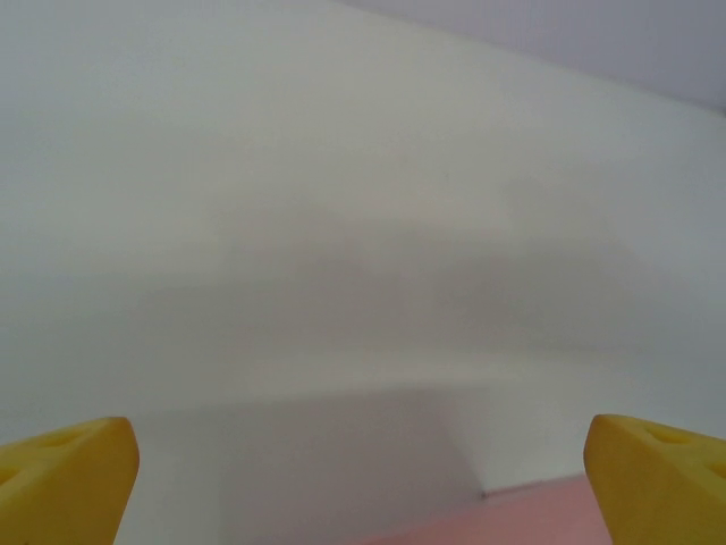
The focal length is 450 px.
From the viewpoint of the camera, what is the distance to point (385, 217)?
34.9 centimetres

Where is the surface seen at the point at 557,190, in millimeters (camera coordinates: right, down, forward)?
(198, -82, 441)

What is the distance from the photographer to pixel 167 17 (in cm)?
38.1

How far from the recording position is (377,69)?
1.449 feet

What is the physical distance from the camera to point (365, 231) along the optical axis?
0.336 m

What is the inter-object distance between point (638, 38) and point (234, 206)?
548mm

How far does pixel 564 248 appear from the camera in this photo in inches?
15.80

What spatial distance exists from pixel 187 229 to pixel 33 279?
3.46 inches

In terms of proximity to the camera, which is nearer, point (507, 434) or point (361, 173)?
point (507, 434)

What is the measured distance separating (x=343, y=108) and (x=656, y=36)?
0.434 metres

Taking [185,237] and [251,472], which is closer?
[251,472]

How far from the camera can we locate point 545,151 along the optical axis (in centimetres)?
46.7

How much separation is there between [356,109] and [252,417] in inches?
11.11

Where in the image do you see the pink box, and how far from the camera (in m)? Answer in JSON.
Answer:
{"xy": [511, 513], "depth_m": 0.265}

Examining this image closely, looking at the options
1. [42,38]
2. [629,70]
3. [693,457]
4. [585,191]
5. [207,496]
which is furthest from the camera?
[629,70]

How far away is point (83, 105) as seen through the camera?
1.014ft

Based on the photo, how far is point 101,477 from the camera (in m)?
0.082

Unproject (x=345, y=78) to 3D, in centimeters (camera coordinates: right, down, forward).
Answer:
(-1.3, -18.2, 41.8)
